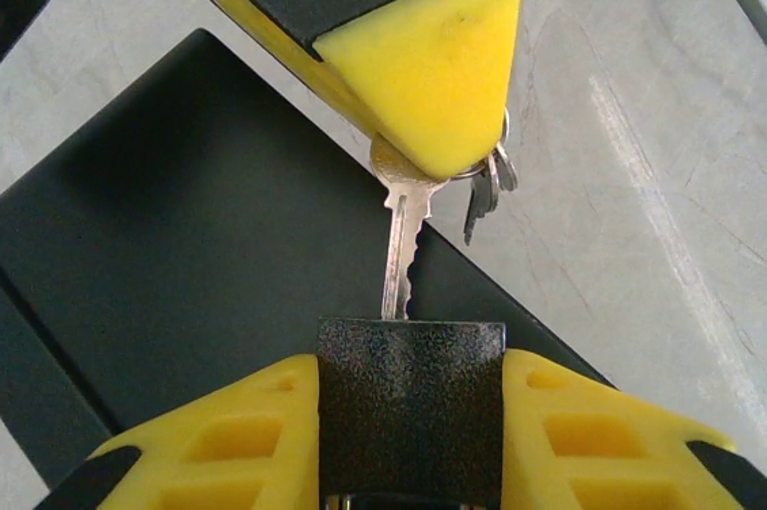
| planar TCP move to the key at (x=399, y=252) | left 2 mm; up 18 mm |
| finger alignment to the box at (x=185, y=212) | left 49 mm; up 16 mm |
| the black padlock at (x=410, y=402) separation from fingertips | 8 mm |
| the box at (x=185, y=212) offset from fingertips along pointing direction | 34 mm |
